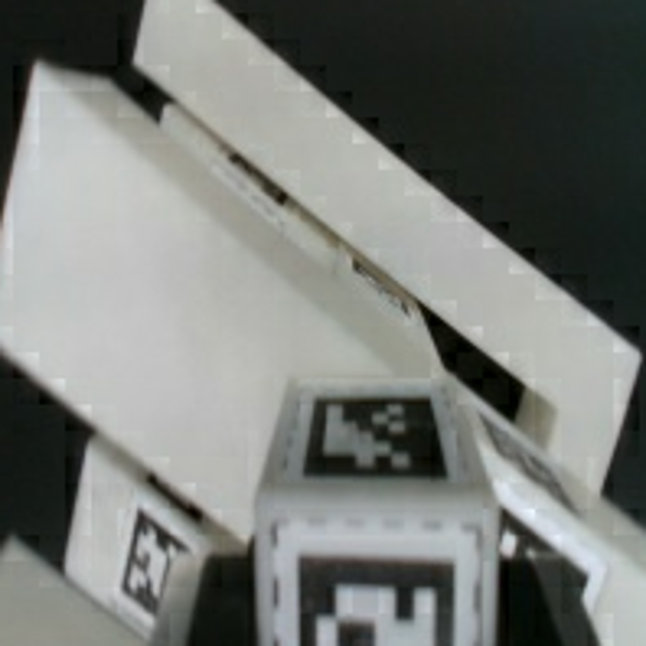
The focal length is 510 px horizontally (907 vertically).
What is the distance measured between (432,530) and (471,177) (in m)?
0.142

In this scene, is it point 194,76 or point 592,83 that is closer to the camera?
point 194,76

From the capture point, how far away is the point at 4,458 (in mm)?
217

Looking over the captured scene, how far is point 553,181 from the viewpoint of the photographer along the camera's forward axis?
188 millimetres

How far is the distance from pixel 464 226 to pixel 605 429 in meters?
0.058

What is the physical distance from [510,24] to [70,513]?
0.671ft

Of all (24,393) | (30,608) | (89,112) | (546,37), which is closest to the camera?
(89,112)

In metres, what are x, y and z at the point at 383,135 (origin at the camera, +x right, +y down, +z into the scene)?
(0.023, -0.039, 0.191)

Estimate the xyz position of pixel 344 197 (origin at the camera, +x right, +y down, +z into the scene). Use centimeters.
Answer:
(0.7, -2.3, 16.5)

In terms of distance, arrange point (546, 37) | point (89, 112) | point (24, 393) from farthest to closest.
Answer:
point (24, 393) → point (546, 37) → point (89, 112)

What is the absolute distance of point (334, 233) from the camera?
170 millimetres

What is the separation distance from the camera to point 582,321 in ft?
0.533

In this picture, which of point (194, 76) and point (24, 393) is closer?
point (194, 76)

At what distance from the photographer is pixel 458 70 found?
187mm

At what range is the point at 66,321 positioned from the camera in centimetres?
10.2

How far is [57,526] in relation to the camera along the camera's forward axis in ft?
0.717

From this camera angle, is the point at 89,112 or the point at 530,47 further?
the point at 530,47

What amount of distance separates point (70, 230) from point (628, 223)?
18.3 centimetres

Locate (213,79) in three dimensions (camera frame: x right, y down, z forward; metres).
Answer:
(-0.034, -0.043, 0.163)

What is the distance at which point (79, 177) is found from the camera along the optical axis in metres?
0.099

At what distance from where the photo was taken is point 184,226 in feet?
0.326
